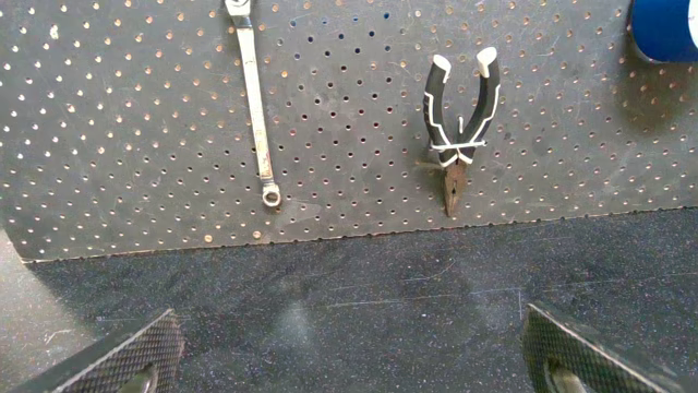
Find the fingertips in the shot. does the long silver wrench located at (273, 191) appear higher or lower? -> Higher
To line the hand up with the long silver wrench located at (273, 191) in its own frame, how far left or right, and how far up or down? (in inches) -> Left 3.3 inches, down 3.1 inches
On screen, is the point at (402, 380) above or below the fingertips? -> Below
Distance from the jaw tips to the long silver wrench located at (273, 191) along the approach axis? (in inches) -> About 9.6 inches
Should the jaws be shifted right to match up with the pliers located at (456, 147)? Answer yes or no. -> Yes
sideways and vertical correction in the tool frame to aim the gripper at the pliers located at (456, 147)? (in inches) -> Right 3.3 inches, down 0.9 inches
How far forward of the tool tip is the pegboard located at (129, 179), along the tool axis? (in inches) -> About 9.2 inches
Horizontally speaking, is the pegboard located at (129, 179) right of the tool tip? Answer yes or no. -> No
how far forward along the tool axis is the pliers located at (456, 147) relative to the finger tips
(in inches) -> About 8.8 inches
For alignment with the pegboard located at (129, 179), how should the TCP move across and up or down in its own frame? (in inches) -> Left 8.9 inches, down 2.6 inches
